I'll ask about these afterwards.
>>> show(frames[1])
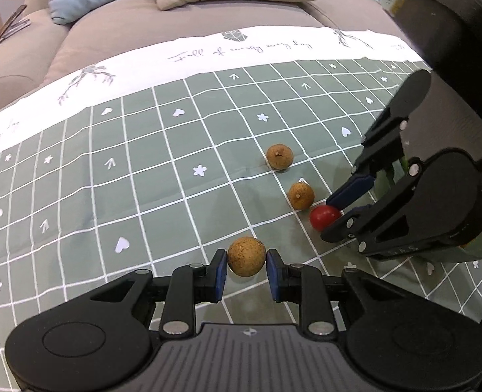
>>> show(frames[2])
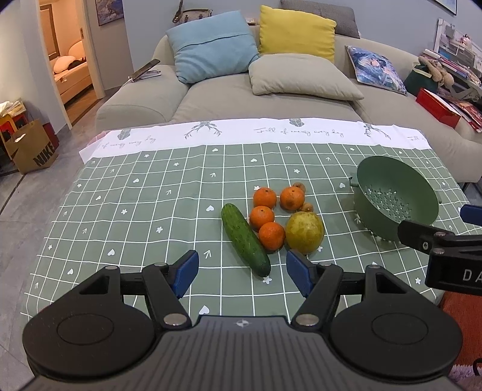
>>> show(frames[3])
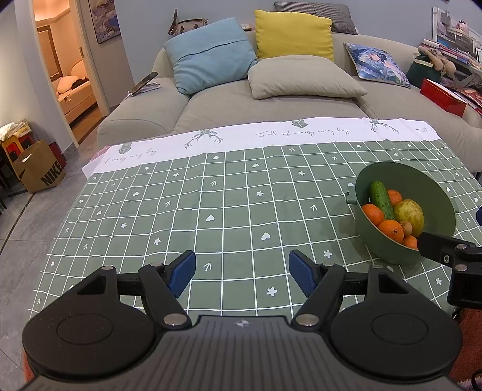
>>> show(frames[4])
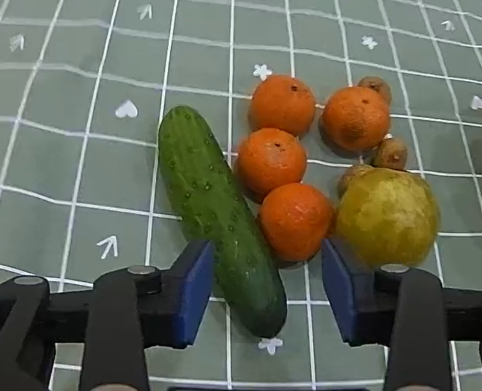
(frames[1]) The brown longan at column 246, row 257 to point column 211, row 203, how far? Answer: They're about 9.5 cm apart.
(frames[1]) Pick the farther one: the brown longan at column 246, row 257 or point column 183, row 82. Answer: I think point column 183, row 82.
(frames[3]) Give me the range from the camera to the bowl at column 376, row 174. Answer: Approximately 35.6 cm.
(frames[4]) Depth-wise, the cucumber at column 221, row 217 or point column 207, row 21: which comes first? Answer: It looks like the cucumber at column 221, row 217 is nearer.
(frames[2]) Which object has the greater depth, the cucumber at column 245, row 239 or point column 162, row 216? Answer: Point column 162, row 216 is further.
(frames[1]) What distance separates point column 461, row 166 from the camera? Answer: I'd estimate 7.8 cm.
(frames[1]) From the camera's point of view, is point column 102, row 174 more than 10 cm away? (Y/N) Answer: Y
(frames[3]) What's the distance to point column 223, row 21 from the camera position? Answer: Maybe 96.2 cm.
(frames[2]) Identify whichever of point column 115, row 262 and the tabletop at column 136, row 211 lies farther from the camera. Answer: The tabletop at column 136, row 211 is the farther one.
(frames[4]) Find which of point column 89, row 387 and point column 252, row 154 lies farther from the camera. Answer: Point column 252, row 154 sits farther back.
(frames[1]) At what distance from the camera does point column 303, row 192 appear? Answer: The depth is 22.5 cm.
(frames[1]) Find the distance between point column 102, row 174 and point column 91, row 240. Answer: My estimate is 7.7 cm.
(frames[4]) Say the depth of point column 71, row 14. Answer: Approximately 37.6 cm.
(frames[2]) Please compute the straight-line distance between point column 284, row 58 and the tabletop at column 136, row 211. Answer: Straight line: 92.2 cm.
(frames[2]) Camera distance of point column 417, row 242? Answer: Roughly 11.9 cm from the viewpoint.
